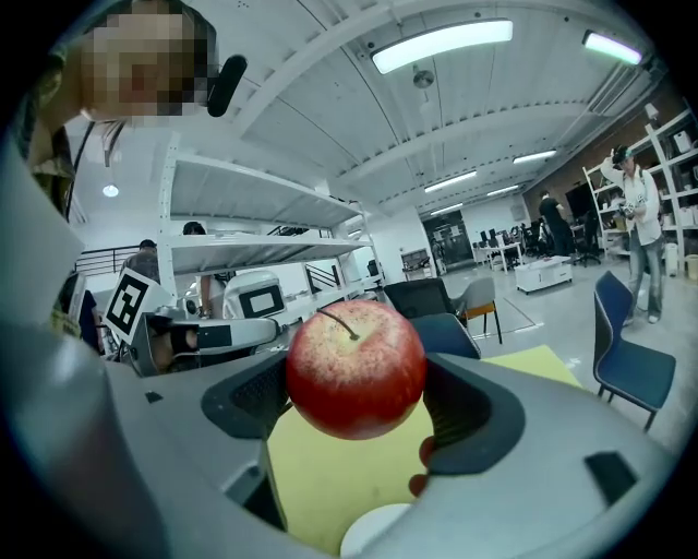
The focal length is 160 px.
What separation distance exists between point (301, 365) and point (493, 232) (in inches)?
215.18

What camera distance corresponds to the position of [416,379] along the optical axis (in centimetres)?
6.6

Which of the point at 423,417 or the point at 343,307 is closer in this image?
the point at 343,307

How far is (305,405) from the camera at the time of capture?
65 millimetres

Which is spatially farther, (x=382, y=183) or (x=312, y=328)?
(x=382, y=183)

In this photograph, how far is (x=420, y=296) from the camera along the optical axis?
113.2 centimetres

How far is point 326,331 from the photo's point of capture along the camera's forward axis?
0.08 meters

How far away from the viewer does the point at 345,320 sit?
8.3 cm

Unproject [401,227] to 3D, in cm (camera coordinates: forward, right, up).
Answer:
(527.1, 163.0, 157.1)

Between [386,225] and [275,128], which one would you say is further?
[386,225]

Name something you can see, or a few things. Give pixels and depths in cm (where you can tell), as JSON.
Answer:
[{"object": "small white plate", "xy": [376, 533]}, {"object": "red apple", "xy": [354, 369], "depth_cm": 6.3}]

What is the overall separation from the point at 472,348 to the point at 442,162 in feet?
12.69

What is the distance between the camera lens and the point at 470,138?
82.26 inches

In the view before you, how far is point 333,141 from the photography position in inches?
75.34

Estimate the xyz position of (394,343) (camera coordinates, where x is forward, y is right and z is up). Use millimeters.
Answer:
(72, 19, -32)

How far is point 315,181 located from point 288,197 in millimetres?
1569

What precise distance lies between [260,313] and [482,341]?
89.25 inches

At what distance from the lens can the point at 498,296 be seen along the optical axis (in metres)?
2.46
